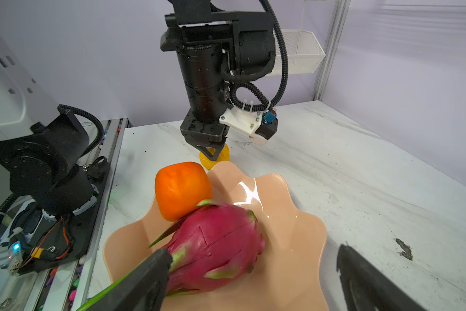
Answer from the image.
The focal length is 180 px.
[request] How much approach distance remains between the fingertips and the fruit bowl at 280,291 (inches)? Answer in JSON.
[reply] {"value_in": 2.3}
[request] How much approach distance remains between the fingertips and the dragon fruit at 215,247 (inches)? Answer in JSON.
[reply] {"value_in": 2.3}
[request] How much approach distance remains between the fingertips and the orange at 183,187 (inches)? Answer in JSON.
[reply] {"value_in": 4.8}
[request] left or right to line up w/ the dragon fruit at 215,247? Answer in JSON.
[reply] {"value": "left"}
